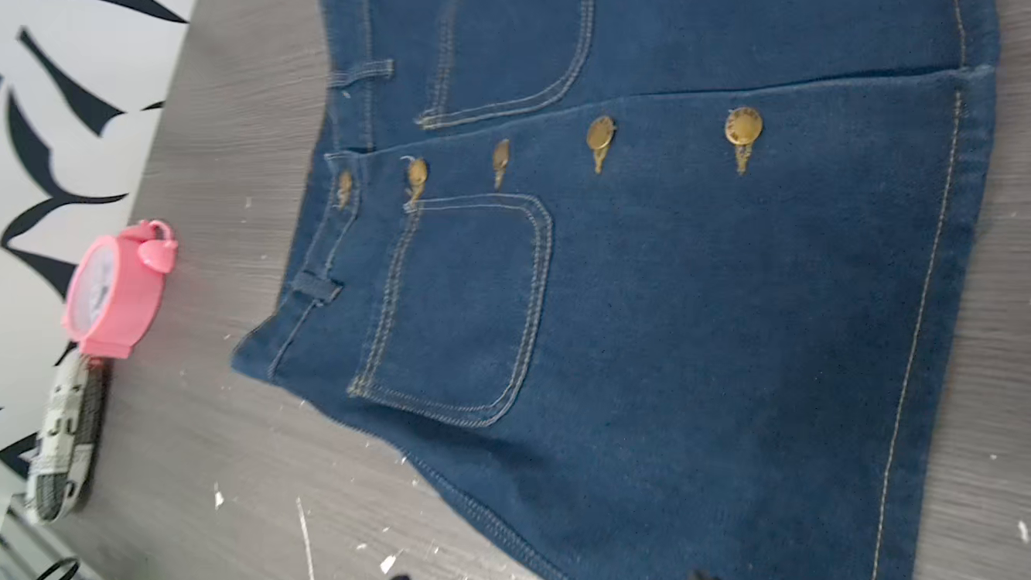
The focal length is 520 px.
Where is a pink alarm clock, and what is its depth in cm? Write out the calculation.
Position in the image: (114, 287)
Edge pixels: (91, 357), (142, 220)
Apparent size = sqrt((142 - 91)^2 + (357 - 220)^2) = 146 px
Physical size ≈ 14.1 cm
Depth = focal length * physical size / apparent size = 520 * 14.1 / 146 = 50.2 cm
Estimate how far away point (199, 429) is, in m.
0.445
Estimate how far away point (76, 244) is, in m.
0.624
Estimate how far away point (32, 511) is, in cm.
49.2
